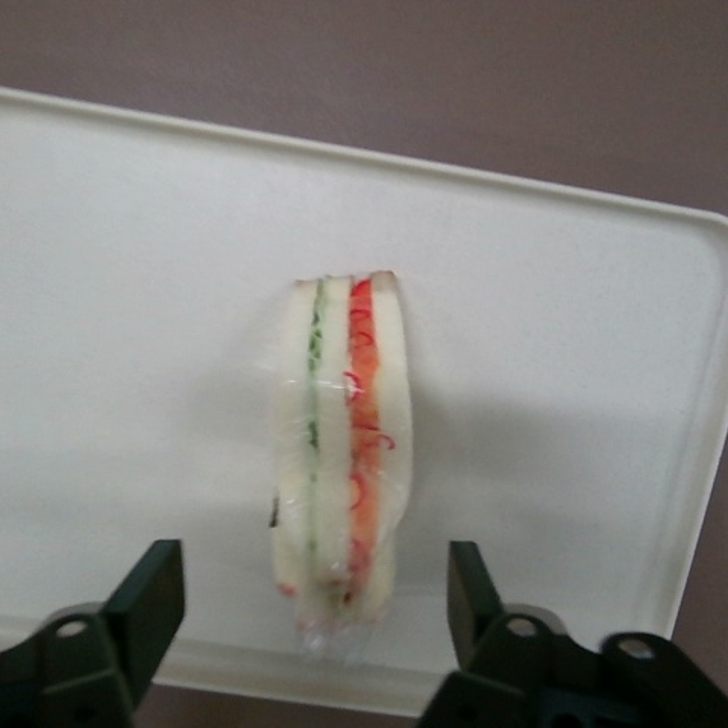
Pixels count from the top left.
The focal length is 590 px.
The approach-axis offset between the TCP and the sandwich at pixel 337,470 is 6.2 cm.
